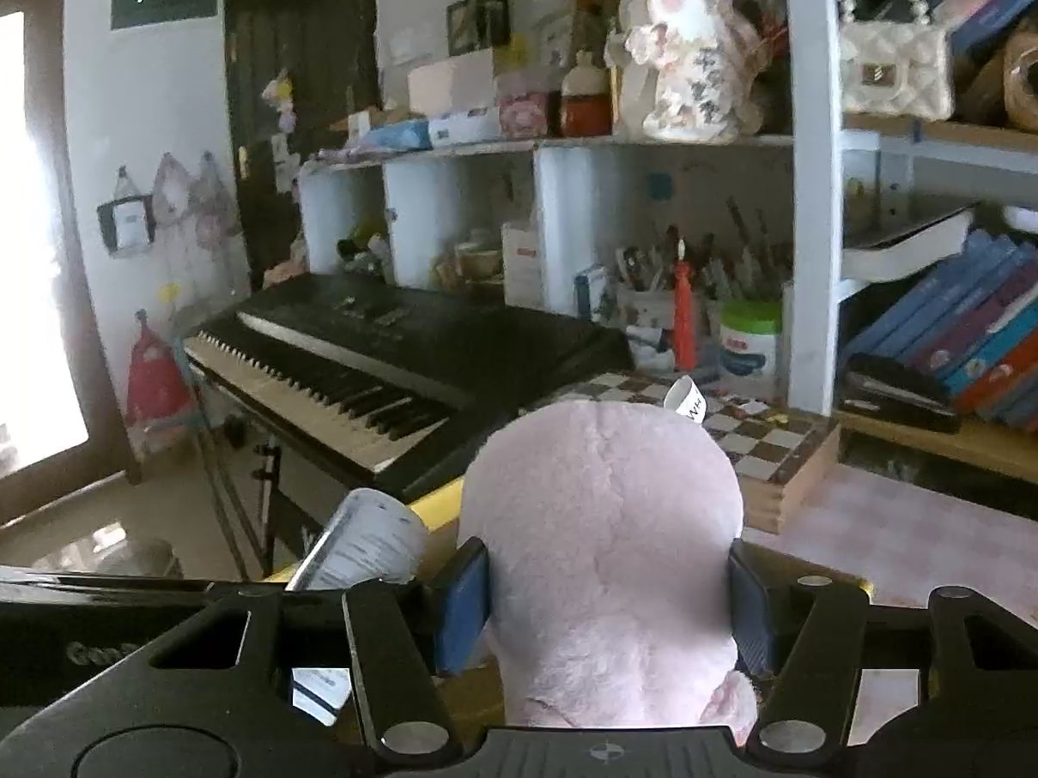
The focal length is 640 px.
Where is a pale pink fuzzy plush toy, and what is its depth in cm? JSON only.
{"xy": [604, 511], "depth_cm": 12.3}
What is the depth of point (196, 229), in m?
2.04
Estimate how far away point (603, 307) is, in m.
0.93
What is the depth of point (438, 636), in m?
0.09
